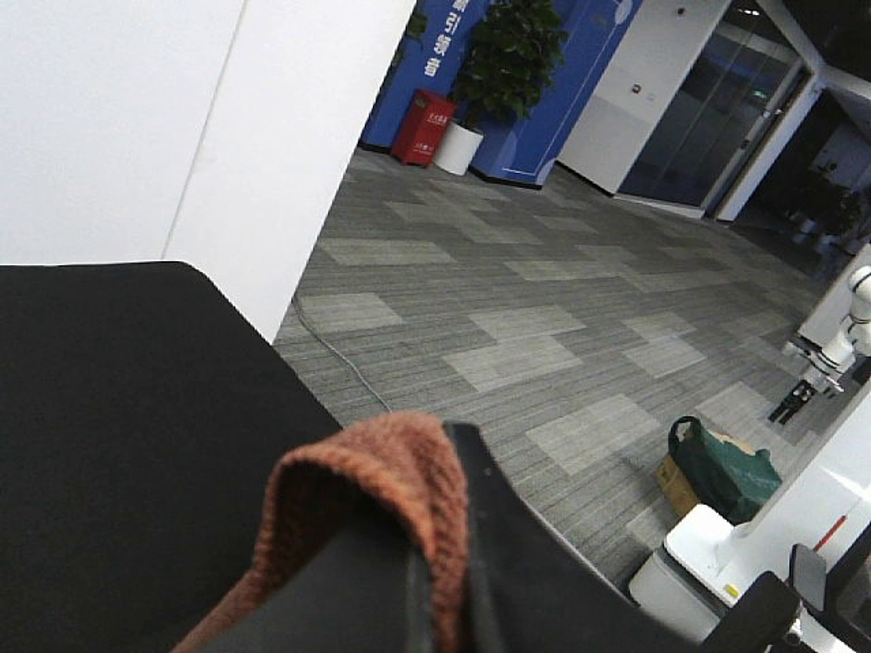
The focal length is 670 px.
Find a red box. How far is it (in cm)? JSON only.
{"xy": [425, 125], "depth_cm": 526.9}
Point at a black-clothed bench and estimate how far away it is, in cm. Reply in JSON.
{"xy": [124, 436], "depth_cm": 82.0}
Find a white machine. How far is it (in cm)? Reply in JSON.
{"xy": [841, 336], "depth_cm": 178.7}
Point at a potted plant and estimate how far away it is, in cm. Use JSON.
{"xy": [511, 56], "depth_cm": 529.1}
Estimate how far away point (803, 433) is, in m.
3.90
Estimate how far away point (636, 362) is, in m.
3.72
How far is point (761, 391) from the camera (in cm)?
417.9
